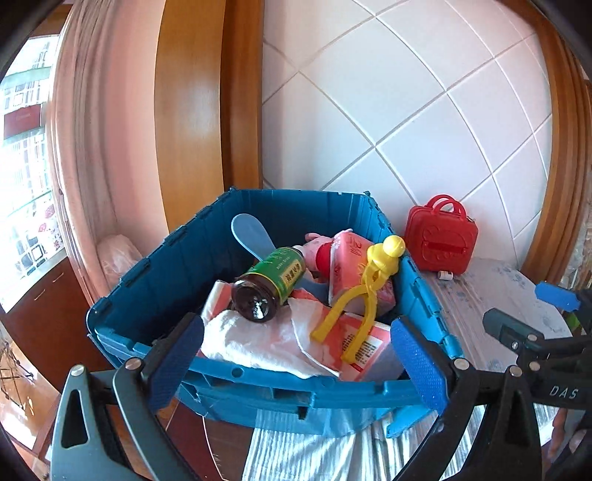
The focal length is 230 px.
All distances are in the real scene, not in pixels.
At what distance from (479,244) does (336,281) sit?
1032 mm

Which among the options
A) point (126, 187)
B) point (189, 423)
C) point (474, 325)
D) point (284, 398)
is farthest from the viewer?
point (126, 187)

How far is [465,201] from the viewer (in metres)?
0.79

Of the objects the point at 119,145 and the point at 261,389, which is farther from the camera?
the point at 119,145

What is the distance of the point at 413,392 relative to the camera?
14.7 cm

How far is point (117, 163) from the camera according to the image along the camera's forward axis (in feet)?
2.73

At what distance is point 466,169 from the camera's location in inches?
28.49

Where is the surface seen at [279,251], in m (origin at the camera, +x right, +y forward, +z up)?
(-0.021, 0.277, -0.002)

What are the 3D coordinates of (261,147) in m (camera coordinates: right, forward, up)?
(-0.125, 0.741, 0.360)

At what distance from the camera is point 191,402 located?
267mm

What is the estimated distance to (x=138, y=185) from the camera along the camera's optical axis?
0.89m

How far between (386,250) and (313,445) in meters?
0.38

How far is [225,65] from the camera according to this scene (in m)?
0.55

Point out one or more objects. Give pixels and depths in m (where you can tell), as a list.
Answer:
- blue crate (178, 266): 0.353 m
- white tiled wall (407, 111): 0.663 m
- pink curtain (93, 130)
- red-and-white pack (366, 344): 0.224 m
- white cloth (259, 340): 0.192 m
- brown bottle (270, 283): 0.215 m

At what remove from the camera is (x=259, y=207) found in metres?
0.66

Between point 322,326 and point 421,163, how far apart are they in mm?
818

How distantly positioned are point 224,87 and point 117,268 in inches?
38.39

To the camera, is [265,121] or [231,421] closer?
[231,421]
